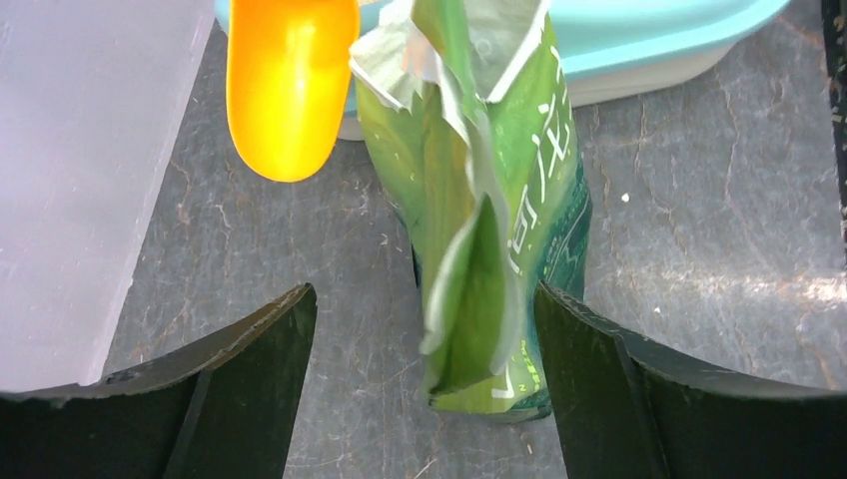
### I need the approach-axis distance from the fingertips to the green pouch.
Approximately 5.2 cm

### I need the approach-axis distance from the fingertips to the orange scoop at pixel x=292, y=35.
Approximately 13.5 cm

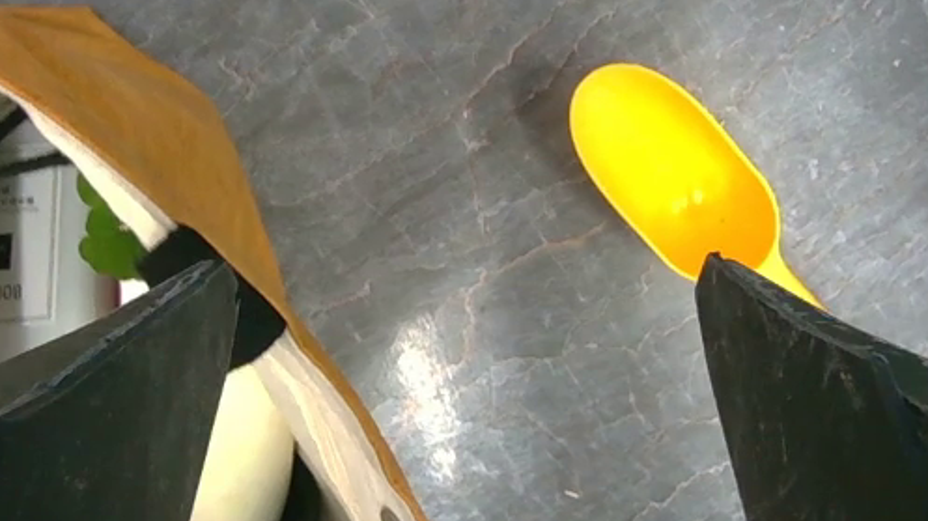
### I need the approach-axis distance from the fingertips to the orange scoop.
Approximately 16.3 cm

